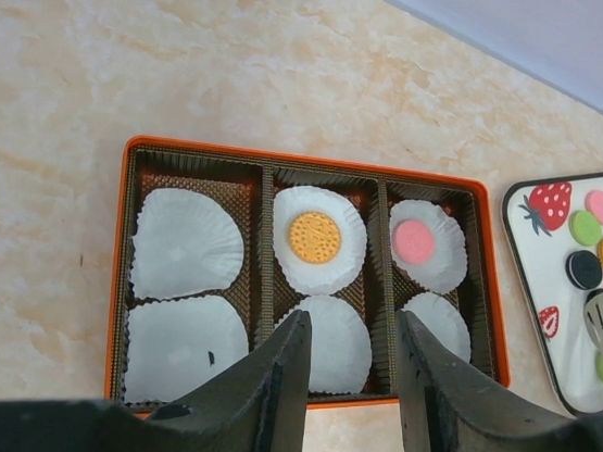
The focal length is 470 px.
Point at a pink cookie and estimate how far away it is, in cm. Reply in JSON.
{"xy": [414, 240], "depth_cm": 46.4}
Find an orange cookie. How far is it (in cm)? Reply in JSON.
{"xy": [315, 235], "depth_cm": 42.2}
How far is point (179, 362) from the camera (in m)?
0.36
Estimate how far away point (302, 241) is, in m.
0.42
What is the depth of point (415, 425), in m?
0.10
